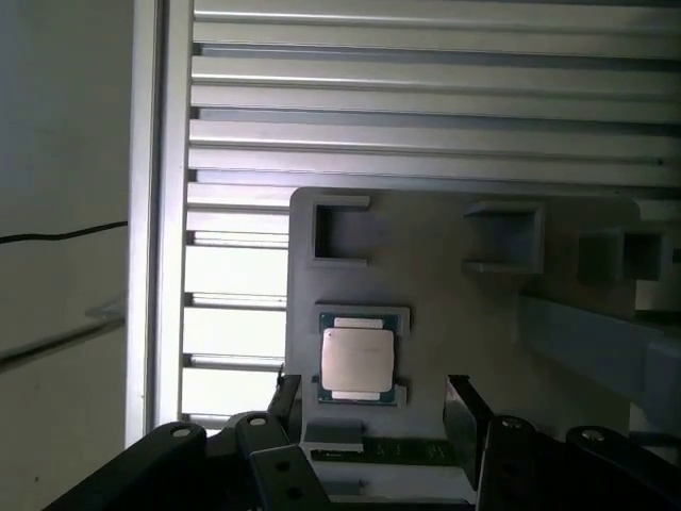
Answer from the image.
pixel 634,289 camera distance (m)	0.26
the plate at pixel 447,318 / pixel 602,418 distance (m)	0.12
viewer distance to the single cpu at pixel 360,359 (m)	0.25
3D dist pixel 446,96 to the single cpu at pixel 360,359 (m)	0.17
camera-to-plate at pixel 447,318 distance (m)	0.26
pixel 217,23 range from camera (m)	0.27
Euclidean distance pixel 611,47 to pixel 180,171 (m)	0.28
